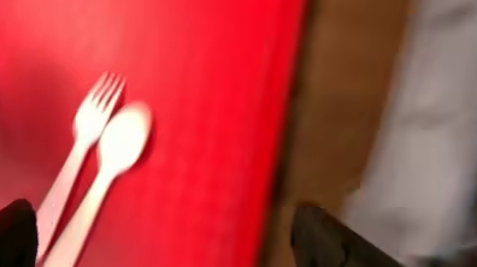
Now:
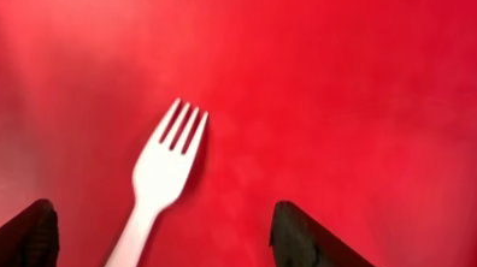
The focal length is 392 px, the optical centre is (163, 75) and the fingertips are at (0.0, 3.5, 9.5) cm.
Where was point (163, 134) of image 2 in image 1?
[94, 95]
